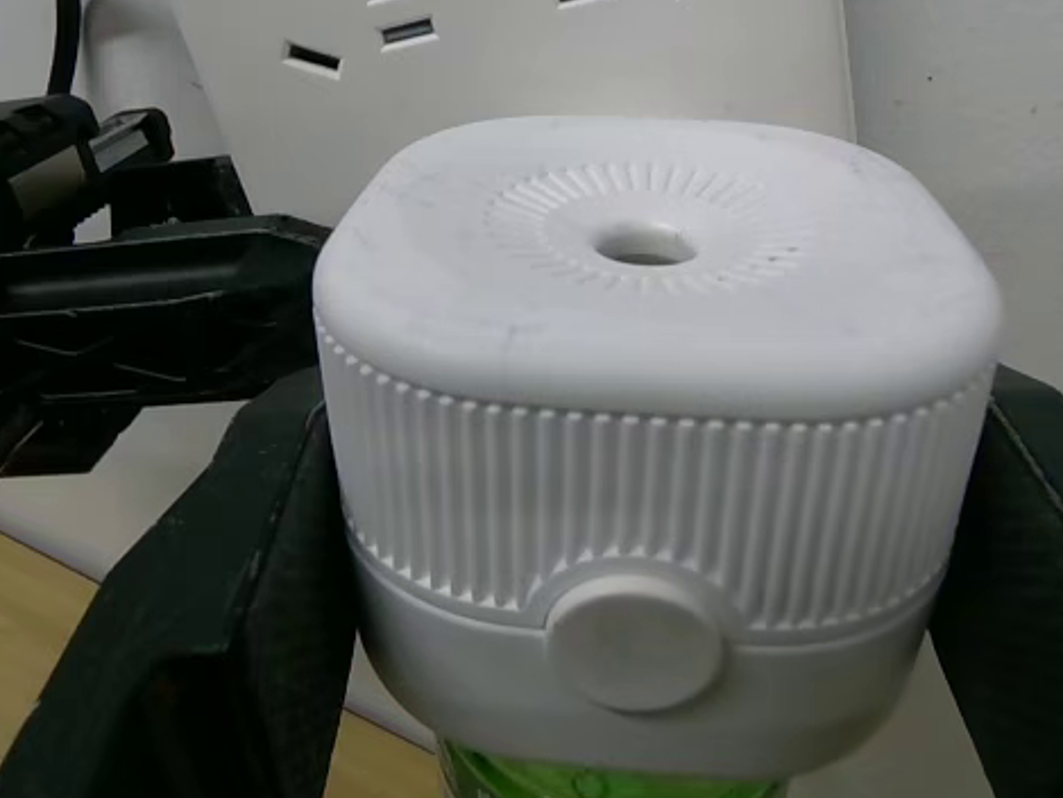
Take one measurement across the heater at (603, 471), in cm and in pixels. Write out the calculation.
Actual size ~ 5.0 cm
Endpoints: (338, 471), (968, 471)
Size in pixels = 968 - 338 = 630 px
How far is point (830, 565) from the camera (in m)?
0.064
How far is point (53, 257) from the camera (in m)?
0.132
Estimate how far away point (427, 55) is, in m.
0.122
